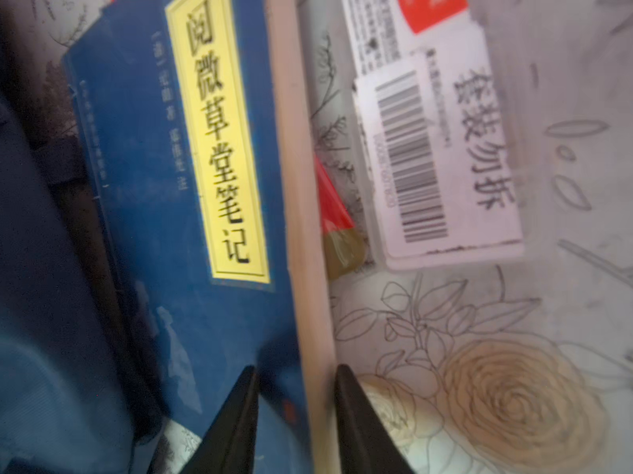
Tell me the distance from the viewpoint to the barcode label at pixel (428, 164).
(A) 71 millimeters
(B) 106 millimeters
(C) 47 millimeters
A
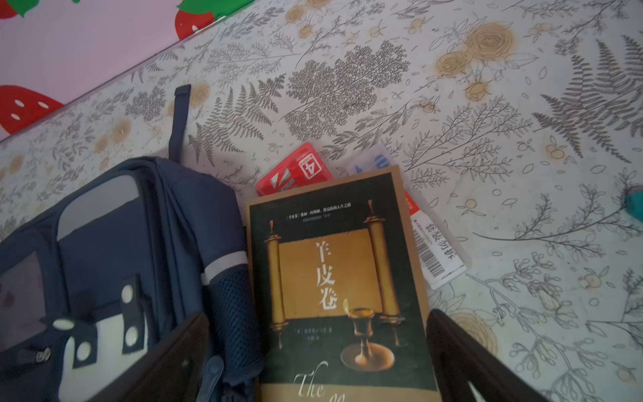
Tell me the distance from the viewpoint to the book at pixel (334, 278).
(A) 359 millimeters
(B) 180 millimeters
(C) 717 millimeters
B
